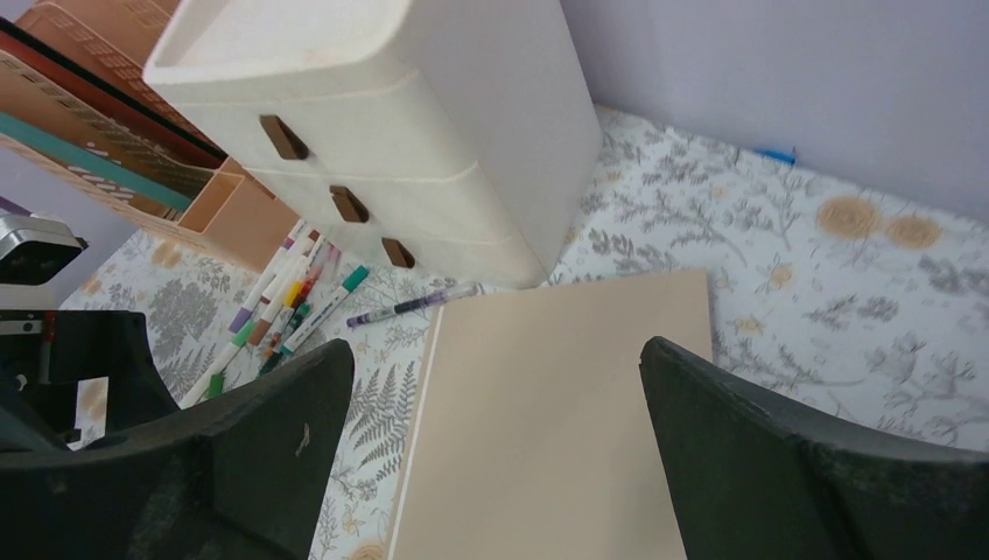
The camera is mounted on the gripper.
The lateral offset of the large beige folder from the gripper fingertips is 2.6 cm right.
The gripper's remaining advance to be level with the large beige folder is 4.3 cm.
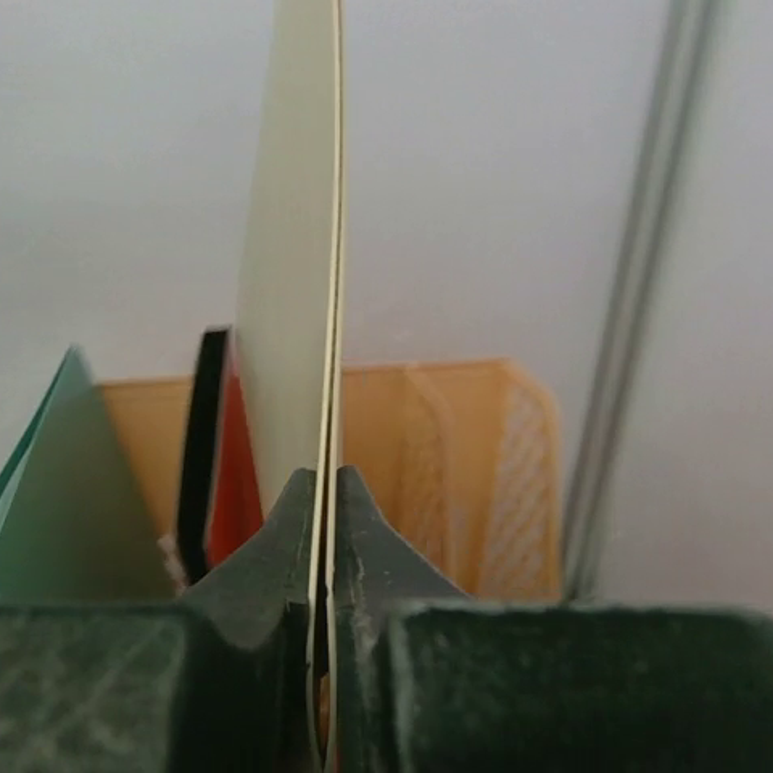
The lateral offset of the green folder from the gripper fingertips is 13.5 cm left.
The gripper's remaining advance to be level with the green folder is 8.8 cm.
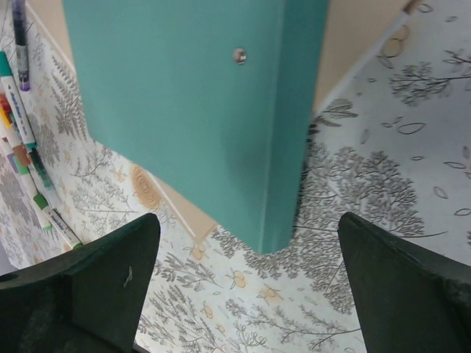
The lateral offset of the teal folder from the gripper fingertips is 2.9 cm left.
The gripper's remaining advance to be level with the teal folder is 7.1 cm.
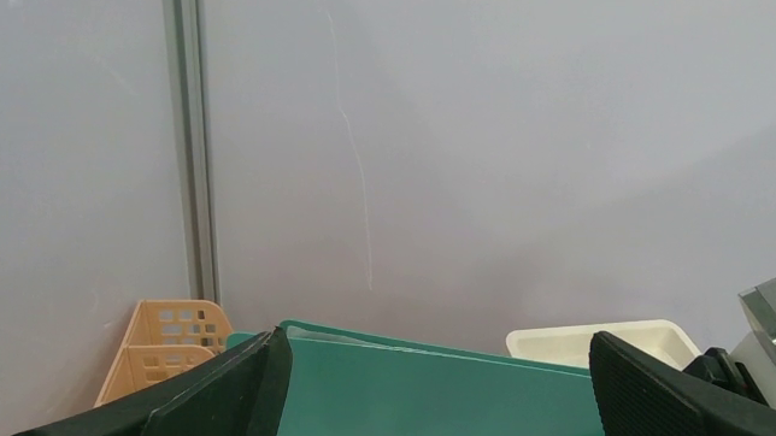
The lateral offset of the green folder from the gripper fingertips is 1.0 cm left.
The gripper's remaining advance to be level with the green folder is 3.8 cm.
